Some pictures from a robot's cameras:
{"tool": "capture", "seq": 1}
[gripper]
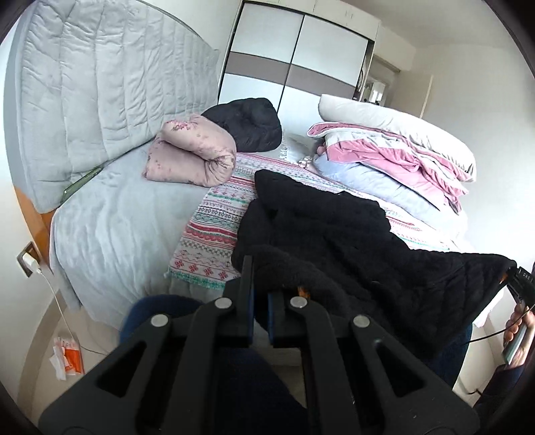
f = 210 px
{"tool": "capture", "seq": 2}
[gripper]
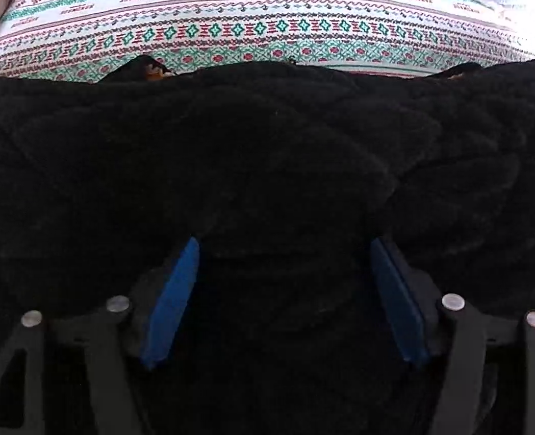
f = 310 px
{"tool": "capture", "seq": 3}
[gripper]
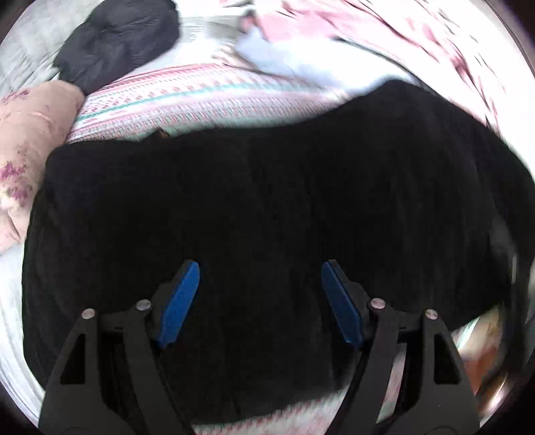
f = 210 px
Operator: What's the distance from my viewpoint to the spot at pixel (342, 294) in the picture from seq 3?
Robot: 7.9 centimetres
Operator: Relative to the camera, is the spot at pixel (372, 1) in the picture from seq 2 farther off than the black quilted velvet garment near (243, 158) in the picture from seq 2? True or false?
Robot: true
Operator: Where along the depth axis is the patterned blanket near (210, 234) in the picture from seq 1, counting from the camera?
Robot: 45.1 centimetres
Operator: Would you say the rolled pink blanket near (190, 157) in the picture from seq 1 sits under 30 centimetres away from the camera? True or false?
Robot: false
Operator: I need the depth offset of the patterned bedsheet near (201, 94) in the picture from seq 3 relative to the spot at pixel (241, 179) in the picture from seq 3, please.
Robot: 10.6 centimetres
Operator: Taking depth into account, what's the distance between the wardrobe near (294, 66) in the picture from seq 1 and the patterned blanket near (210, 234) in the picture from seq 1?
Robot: 243.9 centimetres
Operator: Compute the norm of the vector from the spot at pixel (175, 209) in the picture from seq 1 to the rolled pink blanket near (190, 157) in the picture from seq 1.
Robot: 18.8 centimetres
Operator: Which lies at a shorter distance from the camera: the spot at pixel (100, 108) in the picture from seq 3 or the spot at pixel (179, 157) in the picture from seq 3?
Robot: the spot at pixel (179, 157) in the picture from seq 3
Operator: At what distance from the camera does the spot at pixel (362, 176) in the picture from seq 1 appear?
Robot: 83.9 centimetres
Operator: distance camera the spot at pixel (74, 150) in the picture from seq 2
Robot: 12.7 centimetres
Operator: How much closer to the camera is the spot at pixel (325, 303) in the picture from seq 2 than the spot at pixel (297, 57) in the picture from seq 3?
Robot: 20.6 centimetres
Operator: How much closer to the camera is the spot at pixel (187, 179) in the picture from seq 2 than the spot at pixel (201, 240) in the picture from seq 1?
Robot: 30.0 centimetres
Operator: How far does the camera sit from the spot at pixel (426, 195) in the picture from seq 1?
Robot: 74.0 centimetres
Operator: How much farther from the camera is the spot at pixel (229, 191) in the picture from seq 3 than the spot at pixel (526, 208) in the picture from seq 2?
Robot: 10.3 centimetres
